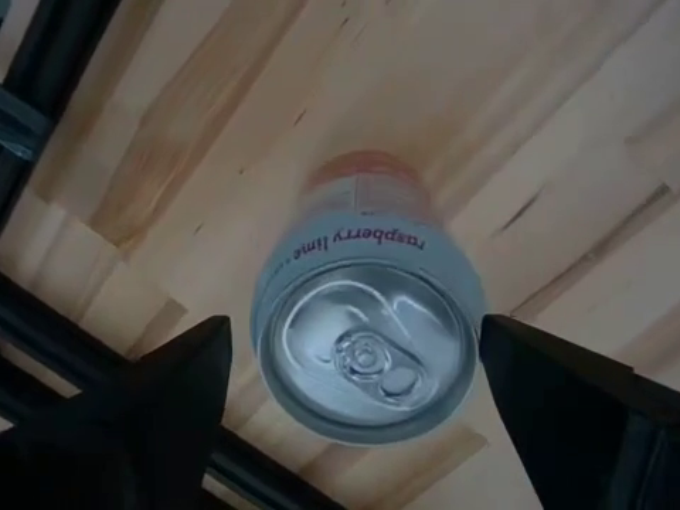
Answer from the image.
Prompt: Can you tell how far the spot at pixel (594, 186) is from the camera?
Response: 21.7 cm or so.

Prompt: Can you tell how far the spot at pixel (505, 64) is from the camera?
Response: 20.0 cm or so.

Prompt: Can you tell how far the spot at pixel (173, 473) is from the camera?
Response: 7.4 cm or so.

Prompt: Can you tell how far the spot at pixel (74, 94) is from the camera?
Response: 21.3 cm or so.

Prompt: Can you tell how far the spot at pixel (520, 211) is from the camera?
Response: 22.3 cm or so.

Prompt: Can you tell how far the spot at pixel (608, 71) is from the camera?
Response: 20.0 cm or so.

Prompt: Looking at this photo, what's the depth of the spot at pixel (261, 309)?
Response: I'd say 11.4 cm.

